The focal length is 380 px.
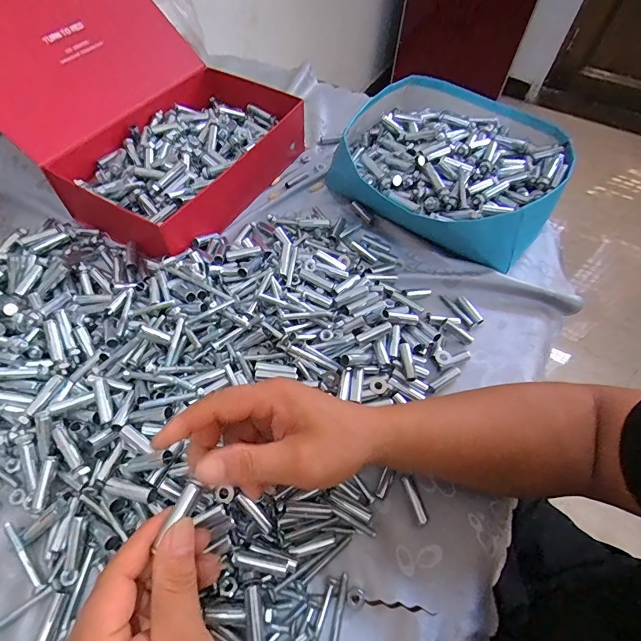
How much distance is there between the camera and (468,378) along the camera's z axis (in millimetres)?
424

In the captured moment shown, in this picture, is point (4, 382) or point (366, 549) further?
point (4, 382)

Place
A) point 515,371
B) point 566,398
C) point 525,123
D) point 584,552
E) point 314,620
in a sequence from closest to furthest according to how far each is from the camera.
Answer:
point 314,620
point 566,398
point 515,371
point 584,552
point 525,123

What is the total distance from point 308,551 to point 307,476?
0.366 ft

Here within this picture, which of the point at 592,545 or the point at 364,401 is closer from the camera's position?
the point at 364,401

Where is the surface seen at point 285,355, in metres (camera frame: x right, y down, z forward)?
(-0.035, 0.034, 0.378)

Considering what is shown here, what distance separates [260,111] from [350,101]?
20.8 cm

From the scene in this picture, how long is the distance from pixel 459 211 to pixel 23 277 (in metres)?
0.49

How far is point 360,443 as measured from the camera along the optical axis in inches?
10.17

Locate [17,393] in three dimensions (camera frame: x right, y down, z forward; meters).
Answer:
(-0.277, 0.067, 0.349)

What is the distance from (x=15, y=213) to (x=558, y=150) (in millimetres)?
710

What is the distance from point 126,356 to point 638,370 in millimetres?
1647

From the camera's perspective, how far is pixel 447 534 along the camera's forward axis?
326 mm

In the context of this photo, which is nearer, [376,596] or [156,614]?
[156,614]

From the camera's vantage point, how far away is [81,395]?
34.2cm

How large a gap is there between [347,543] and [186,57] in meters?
0.67

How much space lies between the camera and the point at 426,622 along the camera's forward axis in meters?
0.29

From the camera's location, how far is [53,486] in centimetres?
32.6

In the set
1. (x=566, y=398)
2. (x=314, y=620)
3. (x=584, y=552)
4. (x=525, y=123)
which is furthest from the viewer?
(x=525, y=123)

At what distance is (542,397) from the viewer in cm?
32.9

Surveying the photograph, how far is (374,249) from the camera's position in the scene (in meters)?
0.49

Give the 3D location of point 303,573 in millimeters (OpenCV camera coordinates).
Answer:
(-13, 197, 298)

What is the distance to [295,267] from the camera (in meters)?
0.43
